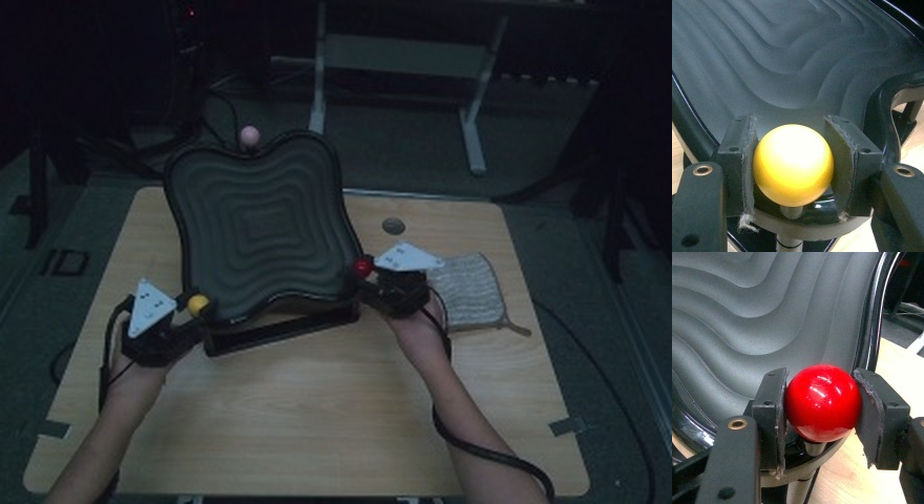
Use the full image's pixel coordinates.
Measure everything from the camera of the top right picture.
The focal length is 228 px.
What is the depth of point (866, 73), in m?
0.212
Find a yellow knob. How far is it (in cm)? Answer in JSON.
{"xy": [793, 163], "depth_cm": 7.8}
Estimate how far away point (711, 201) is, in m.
0.059
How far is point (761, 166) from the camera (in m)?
0.082
